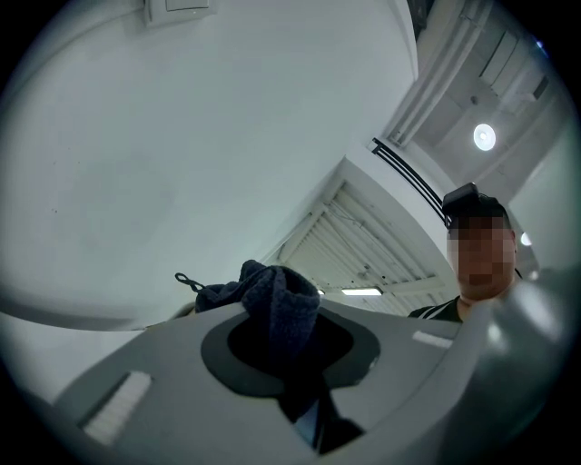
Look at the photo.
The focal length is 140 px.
Operator: the camera and the wall located at (x=181, y=136) less than 0.1 m apart? Yes or no?
Robot: No
Operator: Would point (x=368, y=269) be more than 0.9 m from the camera in this shot? Yes or no?
Robot: Yes
Operator: Distance from point (x=360, y=196) to the wall located at (x=181, y=136)?
Robot: 1.74 m
